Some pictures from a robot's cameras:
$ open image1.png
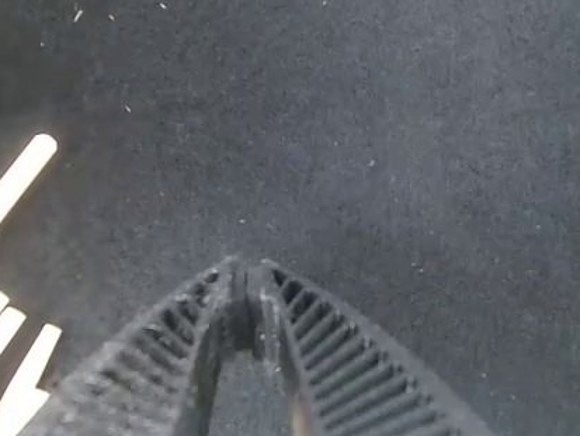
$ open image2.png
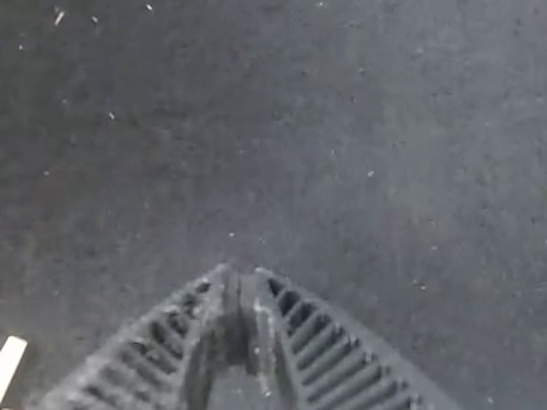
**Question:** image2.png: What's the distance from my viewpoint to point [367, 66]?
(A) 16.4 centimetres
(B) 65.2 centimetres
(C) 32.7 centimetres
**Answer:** A

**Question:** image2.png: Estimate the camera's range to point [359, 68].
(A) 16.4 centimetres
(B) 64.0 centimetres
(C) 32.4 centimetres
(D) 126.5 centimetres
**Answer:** A

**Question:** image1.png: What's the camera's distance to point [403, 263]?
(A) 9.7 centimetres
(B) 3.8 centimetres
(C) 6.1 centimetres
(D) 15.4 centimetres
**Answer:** D

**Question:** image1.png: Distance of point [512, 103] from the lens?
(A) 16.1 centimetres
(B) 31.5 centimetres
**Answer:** A

